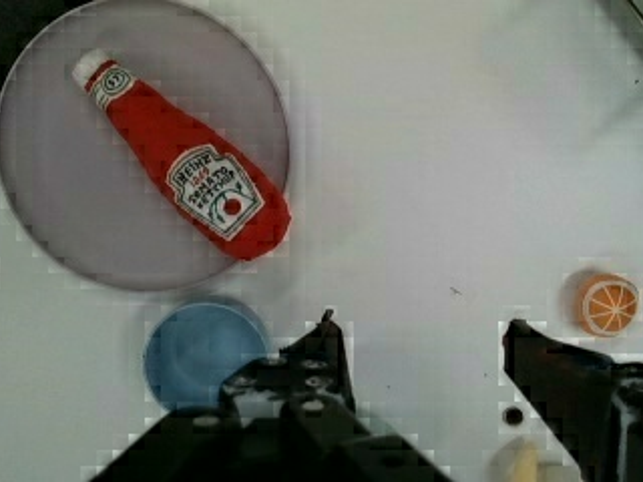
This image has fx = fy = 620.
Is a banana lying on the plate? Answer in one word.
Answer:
No
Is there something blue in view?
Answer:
Yes, there is.
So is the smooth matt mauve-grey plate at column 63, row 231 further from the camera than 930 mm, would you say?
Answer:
no
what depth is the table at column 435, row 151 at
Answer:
527 mm, roughly.
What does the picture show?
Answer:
A robot gripper is over a white surface with a plate holding a red Heinz ketchup bottle, a blue round object and a small orange citrus-patterned item.
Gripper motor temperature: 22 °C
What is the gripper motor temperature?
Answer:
It is 22 °C.
